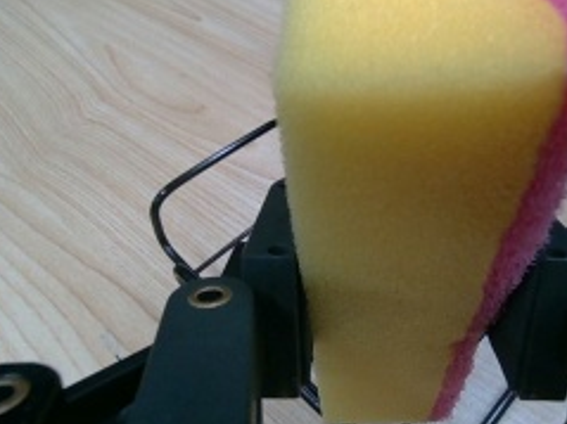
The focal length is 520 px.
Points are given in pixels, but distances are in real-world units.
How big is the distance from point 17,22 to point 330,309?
1.280 feet

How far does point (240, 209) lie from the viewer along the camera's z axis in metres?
0.25

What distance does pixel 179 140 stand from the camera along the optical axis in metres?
0.29

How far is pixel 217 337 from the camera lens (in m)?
0.07

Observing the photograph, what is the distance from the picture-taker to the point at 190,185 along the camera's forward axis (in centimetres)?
26.5

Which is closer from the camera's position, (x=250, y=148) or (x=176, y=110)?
(x=250, y=148)

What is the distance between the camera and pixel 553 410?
0.575ft

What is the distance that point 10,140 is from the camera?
30.2cm

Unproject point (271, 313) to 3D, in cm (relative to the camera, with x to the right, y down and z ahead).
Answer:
(-0.1, 1.5, 7.7)

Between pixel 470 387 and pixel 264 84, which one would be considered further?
pixel 264 84

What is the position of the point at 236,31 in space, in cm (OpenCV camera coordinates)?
(-3.0, -12.0, 34.5)

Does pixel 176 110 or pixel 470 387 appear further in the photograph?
pixel 176 110

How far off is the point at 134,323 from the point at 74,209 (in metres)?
0.07

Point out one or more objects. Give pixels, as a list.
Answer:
- sponge (432, 140)

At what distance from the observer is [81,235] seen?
0.25m

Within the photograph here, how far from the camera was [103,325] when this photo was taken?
224mm

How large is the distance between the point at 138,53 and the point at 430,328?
31.7cm

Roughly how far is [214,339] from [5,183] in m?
0.26
